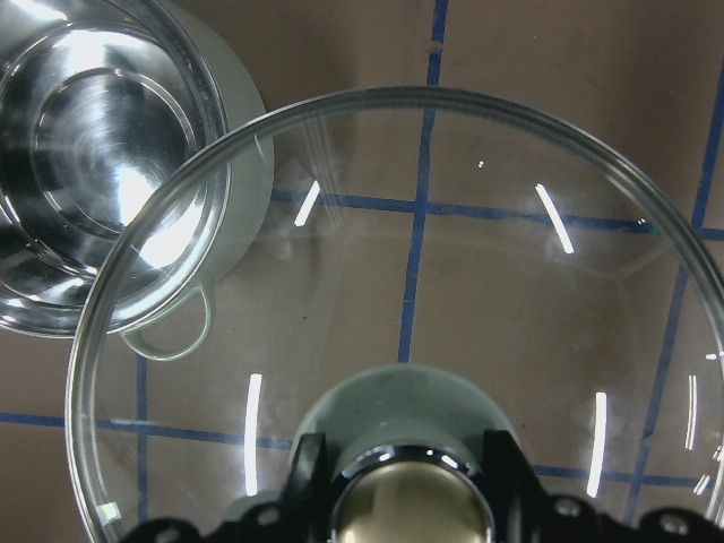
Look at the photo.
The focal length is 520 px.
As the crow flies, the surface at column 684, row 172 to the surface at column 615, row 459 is 26.1 centimetres.
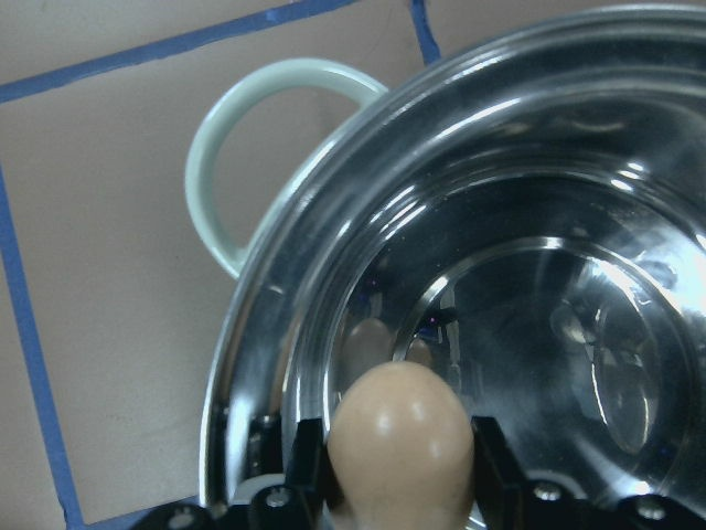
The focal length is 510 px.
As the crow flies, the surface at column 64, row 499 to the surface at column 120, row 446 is 4.0 centimetres.
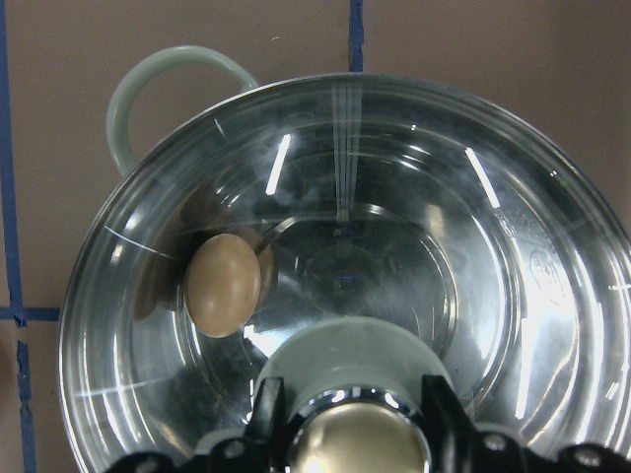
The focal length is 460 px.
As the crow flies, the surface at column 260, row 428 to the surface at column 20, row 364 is 30.1 centimetres.
